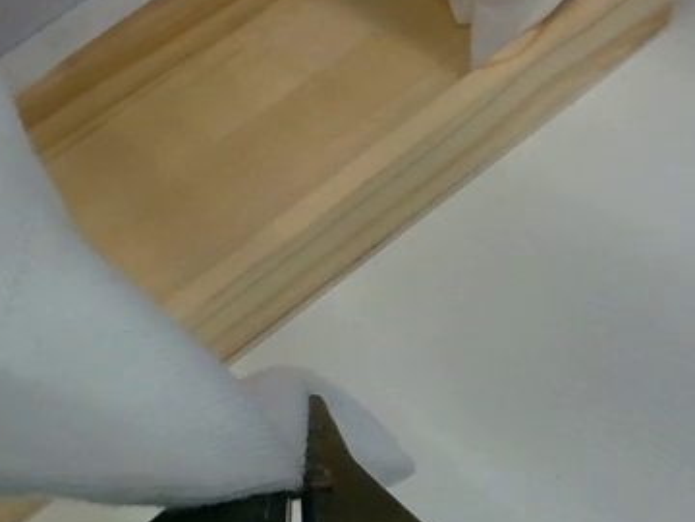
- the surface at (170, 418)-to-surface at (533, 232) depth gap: 0.292 metres
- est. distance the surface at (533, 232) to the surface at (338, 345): 0.114 metres
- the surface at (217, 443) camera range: 0.098 metres
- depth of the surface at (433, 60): 0.474 metres
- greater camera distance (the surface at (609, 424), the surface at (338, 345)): the surface at (338, 345)
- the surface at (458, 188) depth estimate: 0.416 metres
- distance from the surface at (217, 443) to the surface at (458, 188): 0.332 metres
